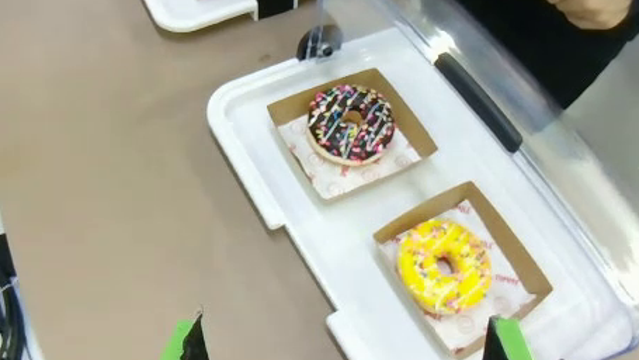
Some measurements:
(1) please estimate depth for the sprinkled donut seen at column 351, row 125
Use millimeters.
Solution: 526 mm
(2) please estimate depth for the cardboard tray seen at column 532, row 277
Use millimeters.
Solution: 479 mm
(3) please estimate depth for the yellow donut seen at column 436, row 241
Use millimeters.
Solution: 467 mm
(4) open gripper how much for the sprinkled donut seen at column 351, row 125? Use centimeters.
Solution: 9.1 cm
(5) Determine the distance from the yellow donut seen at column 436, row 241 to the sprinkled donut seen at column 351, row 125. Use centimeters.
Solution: 15.0 cm
